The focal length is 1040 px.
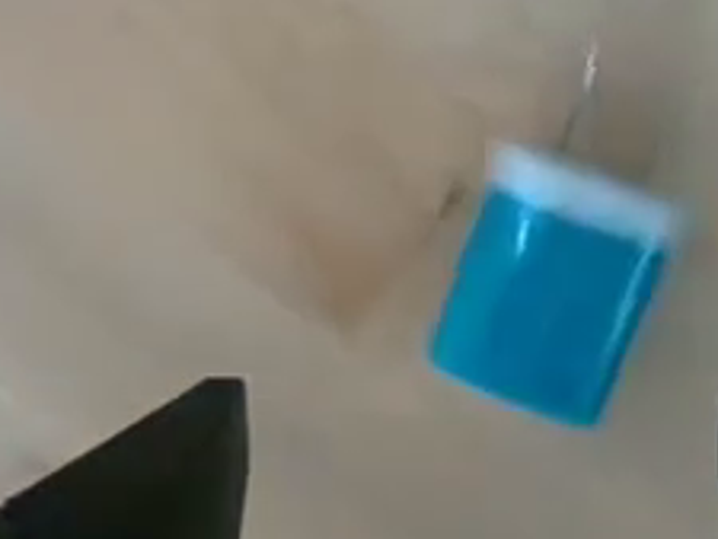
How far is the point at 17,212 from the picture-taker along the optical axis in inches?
7.78

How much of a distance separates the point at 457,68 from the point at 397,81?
0.011 meters

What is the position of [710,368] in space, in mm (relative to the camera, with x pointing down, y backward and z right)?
(17, -180, 62)

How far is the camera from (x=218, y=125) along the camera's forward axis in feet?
0.621

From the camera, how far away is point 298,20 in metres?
0.186

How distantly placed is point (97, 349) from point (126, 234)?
22 mm

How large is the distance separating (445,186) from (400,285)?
0.063 ft

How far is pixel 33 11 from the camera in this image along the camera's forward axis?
0.195 m

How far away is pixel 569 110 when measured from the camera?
0.181 m

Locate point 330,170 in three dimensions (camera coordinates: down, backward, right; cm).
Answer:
(-1.8, -18.5, -0.5)

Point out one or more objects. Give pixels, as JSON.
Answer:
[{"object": "cube", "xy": [553, 298]}]

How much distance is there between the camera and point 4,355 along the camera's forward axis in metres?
0.200

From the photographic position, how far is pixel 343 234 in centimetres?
18.6

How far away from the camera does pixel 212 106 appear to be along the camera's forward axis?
7.45 inches

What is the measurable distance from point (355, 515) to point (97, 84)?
9.3 cm
